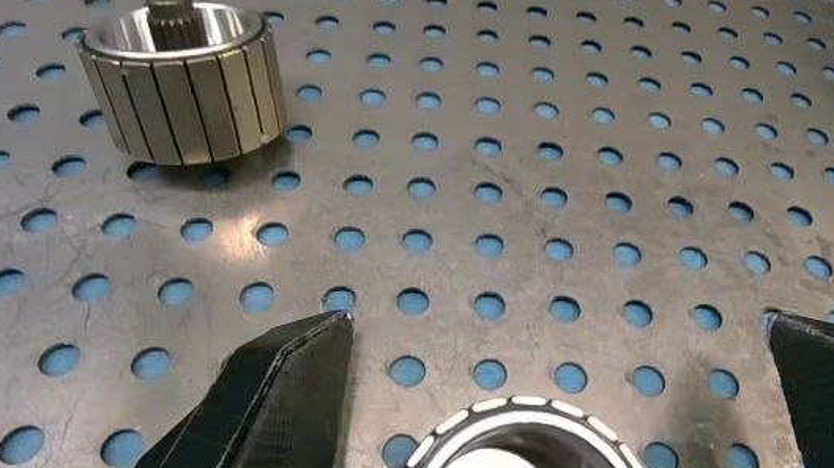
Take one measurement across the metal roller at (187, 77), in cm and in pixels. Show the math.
Real span: about 3.5 cm
Endpoints: (96, 96), (277, 60)
Span in the image = sqrt((277 - 96)^2 + (96 - 60)^2) = 185 px
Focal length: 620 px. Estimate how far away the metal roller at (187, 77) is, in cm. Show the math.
Depth = focal length * real span / span in the image = 620 * 3.5 / 185 = 11.7 cm
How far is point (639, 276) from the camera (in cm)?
13.3
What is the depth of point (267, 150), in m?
0.142
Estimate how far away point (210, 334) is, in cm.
11.4
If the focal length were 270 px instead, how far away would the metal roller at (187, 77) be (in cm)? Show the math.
Depth = focal length * real span / span in the image = 270 * 3.5 / 185 = 5.1 cm
